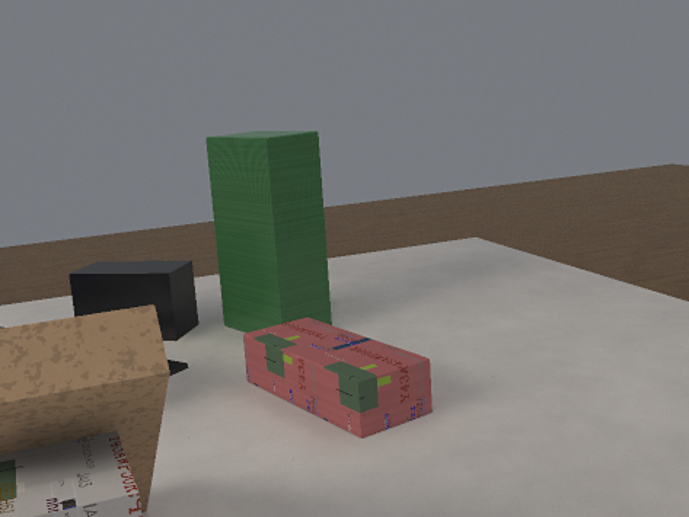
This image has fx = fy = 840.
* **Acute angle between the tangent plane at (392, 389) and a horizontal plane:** 90°
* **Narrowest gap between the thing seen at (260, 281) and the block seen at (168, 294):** 2 centimeters
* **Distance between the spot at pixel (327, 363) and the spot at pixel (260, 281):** 15 centimeters
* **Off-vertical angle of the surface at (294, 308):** 0°
